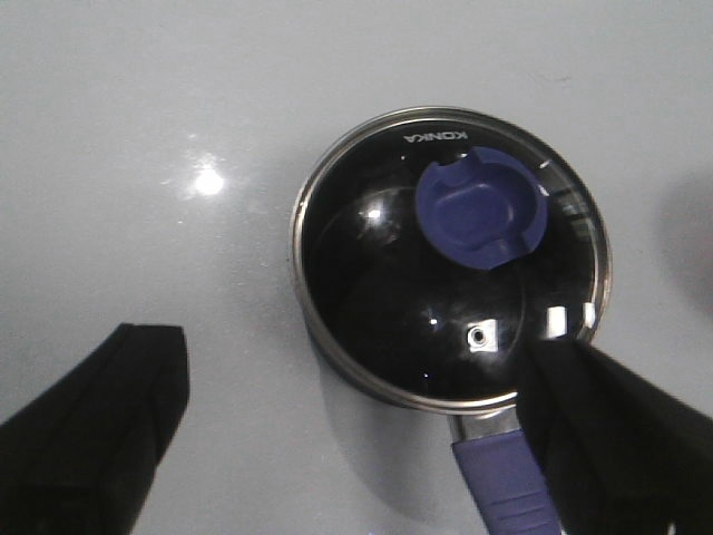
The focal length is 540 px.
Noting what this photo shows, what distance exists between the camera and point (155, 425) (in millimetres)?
87

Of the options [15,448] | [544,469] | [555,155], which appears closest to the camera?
[15,448]

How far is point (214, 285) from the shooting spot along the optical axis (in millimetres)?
359

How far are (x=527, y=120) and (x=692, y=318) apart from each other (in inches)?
7.22

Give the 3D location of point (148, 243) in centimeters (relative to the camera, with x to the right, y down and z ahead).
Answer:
(-13.9, 0.1, 36.6)

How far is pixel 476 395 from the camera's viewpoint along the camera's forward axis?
26.4cm

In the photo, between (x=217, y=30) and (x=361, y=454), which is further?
(x=217, y=30)

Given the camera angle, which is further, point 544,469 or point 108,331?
point 108,331

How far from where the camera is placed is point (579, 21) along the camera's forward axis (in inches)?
18.58

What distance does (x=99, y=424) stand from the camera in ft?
0.251

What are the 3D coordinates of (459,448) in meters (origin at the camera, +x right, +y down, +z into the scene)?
(0.050, 0.100, 0.267)

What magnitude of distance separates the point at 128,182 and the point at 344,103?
0.167 m

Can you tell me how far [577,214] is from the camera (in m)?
0.303

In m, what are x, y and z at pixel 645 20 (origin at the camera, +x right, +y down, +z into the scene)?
(0.251, -0.193, 0.480)

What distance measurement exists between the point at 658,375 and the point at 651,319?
37 millimetres

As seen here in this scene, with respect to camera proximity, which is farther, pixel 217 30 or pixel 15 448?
pixel 217 30

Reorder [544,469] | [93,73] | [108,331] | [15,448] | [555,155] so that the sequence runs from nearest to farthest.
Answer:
[15,448] < [544,469] < [555,155] < [108,331] < [93,73]

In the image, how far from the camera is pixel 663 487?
71 mm

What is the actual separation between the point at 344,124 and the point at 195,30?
142 millimetres

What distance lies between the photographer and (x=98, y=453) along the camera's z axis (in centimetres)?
7.2

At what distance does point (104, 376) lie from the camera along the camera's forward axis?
86 millimetres

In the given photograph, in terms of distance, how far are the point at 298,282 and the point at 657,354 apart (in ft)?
0.834

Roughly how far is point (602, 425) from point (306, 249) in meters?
0.218
